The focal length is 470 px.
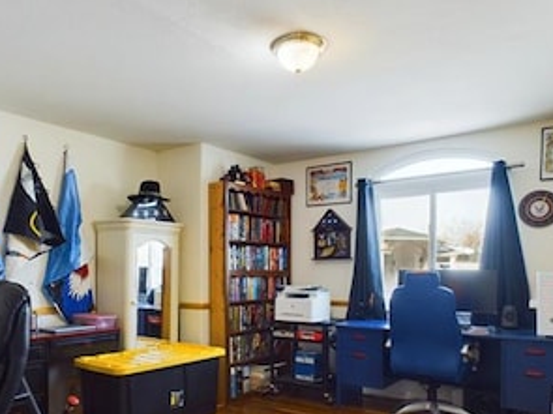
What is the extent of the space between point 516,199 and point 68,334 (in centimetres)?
360

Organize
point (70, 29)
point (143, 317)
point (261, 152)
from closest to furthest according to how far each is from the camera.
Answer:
1. point (70, 29)
2. point (143, 317)
3. point (261, 152)

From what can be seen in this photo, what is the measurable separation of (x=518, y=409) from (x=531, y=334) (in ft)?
1.78

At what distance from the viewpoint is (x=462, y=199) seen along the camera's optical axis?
13.9 ft

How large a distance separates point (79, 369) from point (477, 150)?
364cm

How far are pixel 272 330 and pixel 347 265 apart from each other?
97cm

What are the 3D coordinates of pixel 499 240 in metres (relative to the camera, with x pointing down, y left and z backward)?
(0.31, -1.76, -3.87)

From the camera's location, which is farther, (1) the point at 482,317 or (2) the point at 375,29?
(1) the point at 482,317

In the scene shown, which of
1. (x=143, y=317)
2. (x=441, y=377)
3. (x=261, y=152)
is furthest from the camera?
(x=261, y=152)

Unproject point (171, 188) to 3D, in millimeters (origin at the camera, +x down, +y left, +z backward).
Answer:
(-140, 1002, -4414)

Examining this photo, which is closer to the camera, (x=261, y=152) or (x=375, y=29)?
(x=375, y=29)

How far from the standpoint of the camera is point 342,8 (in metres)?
2.21

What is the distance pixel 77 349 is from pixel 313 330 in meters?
2.03

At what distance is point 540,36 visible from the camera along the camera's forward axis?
253 centimetres

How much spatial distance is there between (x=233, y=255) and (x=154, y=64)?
2032 mm

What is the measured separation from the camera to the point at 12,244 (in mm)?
3291

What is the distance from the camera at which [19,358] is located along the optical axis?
4.51 feet

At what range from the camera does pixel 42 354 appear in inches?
115

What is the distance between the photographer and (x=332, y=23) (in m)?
2.34

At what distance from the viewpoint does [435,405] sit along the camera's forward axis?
3.40 m

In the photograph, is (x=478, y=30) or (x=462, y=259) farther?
(x=462, y=259)

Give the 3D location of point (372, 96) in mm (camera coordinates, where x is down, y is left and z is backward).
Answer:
(-691, -612, -3276)

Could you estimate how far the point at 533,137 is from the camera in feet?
12.9
